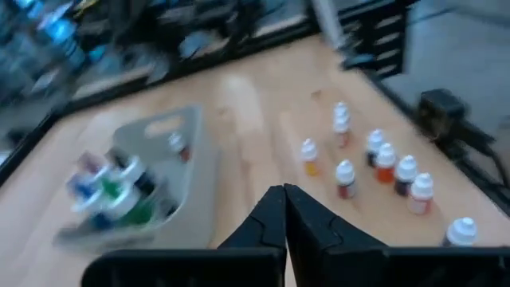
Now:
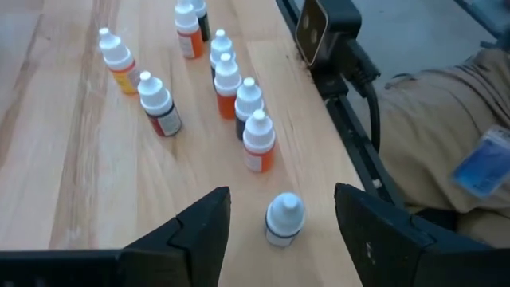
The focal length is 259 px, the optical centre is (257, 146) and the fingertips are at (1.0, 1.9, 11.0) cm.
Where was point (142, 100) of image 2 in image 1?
[339, 177]
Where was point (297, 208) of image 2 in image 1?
[473, 224]
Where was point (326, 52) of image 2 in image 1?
[446, 130]
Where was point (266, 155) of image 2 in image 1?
[429, 201]
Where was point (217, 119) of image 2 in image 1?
[377, 183]
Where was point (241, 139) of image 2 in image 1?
[402, 194]
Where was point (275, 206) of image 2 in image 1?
[457, 225]
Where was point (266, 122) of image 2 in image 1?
[429, 179]
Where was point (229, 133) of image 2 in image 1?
[389, 192]
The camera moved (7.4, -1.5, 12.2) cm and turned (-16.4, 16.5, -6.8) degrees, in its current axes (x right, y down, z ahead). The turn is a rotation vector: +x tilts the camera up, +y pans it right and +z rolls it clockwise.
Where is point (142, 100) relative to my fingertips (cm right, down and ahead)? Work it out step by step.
Match in image 1: (339, 177)
Lens distortion: small
Without the rotation = (339, 177) rotated by (16.4, -16.5, 6.8) degrees = (262, 107)
Disparity in x = 262 - 142 = 120 px
Pixels from centre = 262 - 257 = 5 px
Depth = (focal length * move right - pixels from centre * move ahead) / disparity = (259 * 7.4 - 5 * 12.2) / 120 = (1916.6 - 61) / 120 = 1855.6 / 120 = 15.5 cm
Right of the camera = (x - centre x) * depth / focal length = (142 - 257) * 15.5 / 259 = -6.9 cm
Down from the camera = (y - centre y) * depth / focal length = (100 - 146) * 15.5 / 259 = -2.8 cm
Offset = (right, down, depth) - fingertips = (-6.9, -2.8, 15.5) - (1.0, 1.9, 11.0) = (-7.9, -4.7, 4.5) cm
Is that point where the fingertips would close? no
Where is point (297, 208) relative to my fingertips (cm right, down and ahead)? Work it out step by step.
Match in image 1: (473, 224)
Lens distortion: small
Without the rotation = (473, 224) rotated by (16.4, -16.5, 6.8) degrees = (358, 157)
Disparity in x = 358 - 297 = 61 px
Pixels from centre = 358 - 257 = 101 px
Depth = (focal length * move right - pixels from centre * move ahead) / disparity = (259 * 7.4 - 101 * 12.2) / 61 = (1916.6 - 1232.2) / 61 = 684.4 / 61 = 11.2 cm
Right of the camera = (x - centre x) * depth / focal length = (297 - 257) * 11.2 / 259 = 1.7 cm
Down from the camera = (y - centre y) * depth / focal length = (208 - 146) * 11.2 / 259 = 2.7 cm
Offset = (right, down, depth) - fingertips = (1.7, 2.7, 11.2) - (1.0, 1.9, 11.0) = (0.7, 0.8, 0.2) cm
Is that point where the fingertips would close? yes
